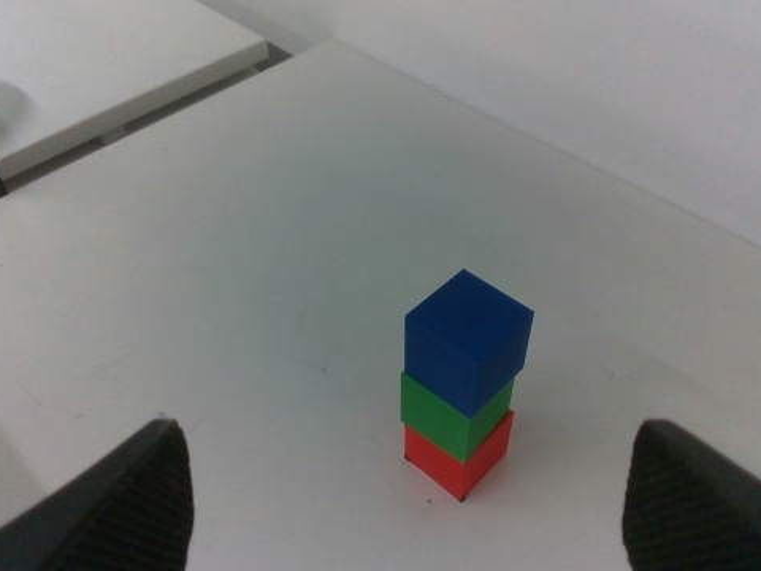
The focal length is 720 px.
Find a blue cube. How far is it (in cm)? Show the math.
Position in the image: (468, 325)
Endpoints: (431, 389), (500, 292)
Size in the image = √((500 − 431)² + (389 − 292)²) = 119 px
Actual size ≈ 6.6 cm
Distance = focal length × actual size / size in the image = 720 × 6.6 / 119 = 39.9 cm
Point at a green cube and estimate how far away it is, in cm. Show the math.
Position in the image: (457, 433)
Endpoints: (402, 415), (498, 422)
Size in the image = √((498 − 402)² + (422 − 415)²) = 96 px
Actual size ≈ 5.9 cm
Distance = focal length × actual size / size in the image = 720 × 5.9 / 96 = 44.2 cm
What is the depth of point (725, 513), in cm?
8.9
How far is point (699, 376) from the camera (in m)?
0.530
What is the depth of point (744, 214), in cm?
60.0
